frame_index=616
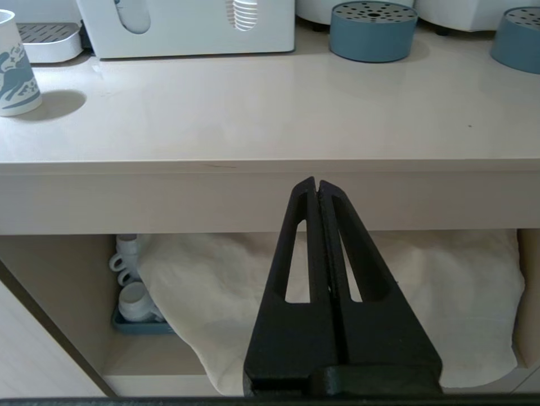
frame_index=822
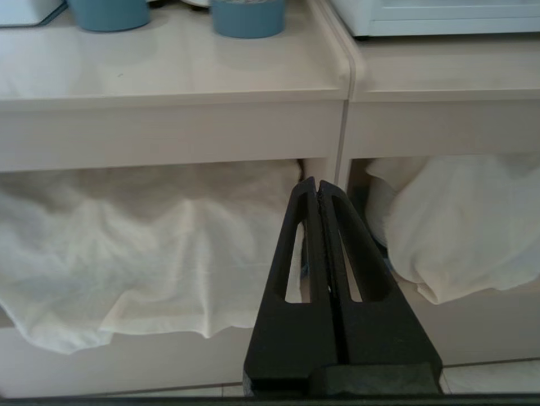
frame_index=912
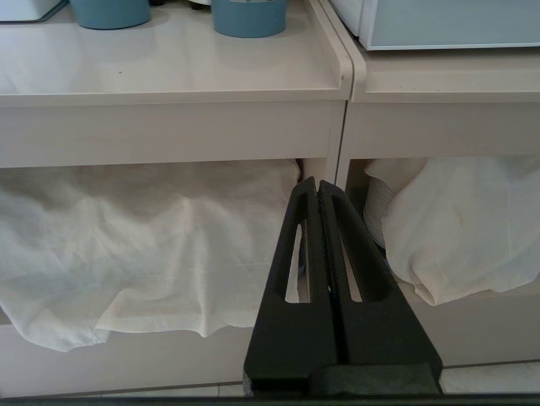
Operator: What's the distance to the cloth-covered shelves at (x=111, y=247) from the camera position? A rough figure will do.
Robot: approximately 73 centimeters
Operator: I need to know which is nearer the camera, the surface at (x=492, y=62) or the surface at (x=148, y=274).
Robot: the surface at (x=492, y=62)
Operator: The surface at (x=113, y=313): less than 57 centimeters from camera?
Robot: no
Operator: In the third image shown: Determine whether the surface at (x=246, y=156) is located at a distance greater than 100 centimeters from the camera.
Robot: no
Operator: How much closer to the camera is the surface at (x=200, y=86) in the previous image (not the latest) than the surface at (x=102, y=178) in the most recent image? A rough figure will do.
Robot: 30 centimeters
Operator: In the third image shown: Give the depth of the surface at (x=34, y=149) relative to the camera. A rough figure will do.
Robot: approximately 47 centimeters
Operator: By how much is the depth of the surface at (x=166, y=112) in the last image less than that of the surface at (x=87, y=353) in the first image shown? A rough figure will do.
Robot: 20 centimeters
